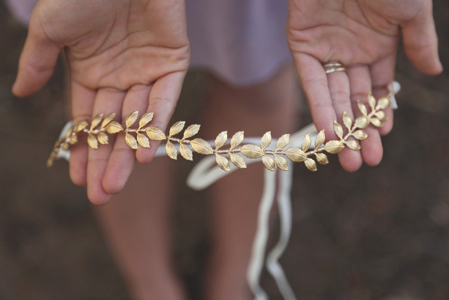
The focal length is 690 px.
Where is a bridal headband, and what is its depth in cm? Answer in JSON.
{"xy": [236, 150], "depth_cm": 48.7}
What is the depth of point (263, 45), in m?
0.58
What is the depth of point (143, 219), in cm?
66.9
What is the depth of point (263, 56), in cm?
58.5
